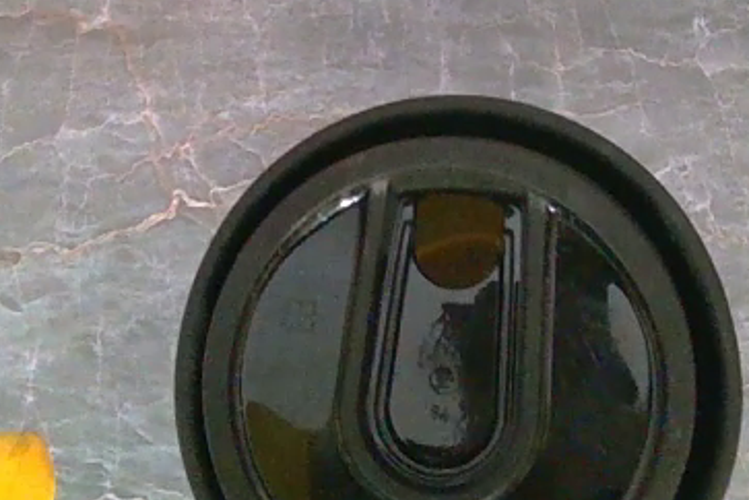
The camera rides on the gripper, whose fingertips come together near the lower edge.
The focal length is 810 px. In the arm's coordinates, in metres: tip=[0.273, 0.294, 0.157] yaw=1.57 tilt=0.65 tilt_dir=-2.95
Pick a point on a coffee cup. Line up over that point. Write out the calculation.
Coffee cup: at (459, 377)
Where the gripper would land: (449, 448)
Offset right in the picture ~ 0.001 m
Offset up in the picture ~ 0.010 m
Picture right, in the arm's axes = (cos(yaw), sin(yaw)) = (cos(1.57), sin(1.57)) = (0.001, 1.000)
Picture up, in the arm's axes = (-sin(yaw), cos(yaw)) = (-1.000, 0.001)
Move = offset right * picture right + offset up * picture up = 0.001 * (0.001, 1.000) + 0.010 * (-1.000, 0.001) = (-0.010, 0.001) m
Goal = tip + move = (0.273, 0.294) + (-0.010, 0.001) = (0.263, 0.295) m
Length of the move = sqrt((-0.010)**2 + 0.001**2) = 0.010 m
Lined up before moving (within 0.02 m)? 0.010 < 0.02, so yes
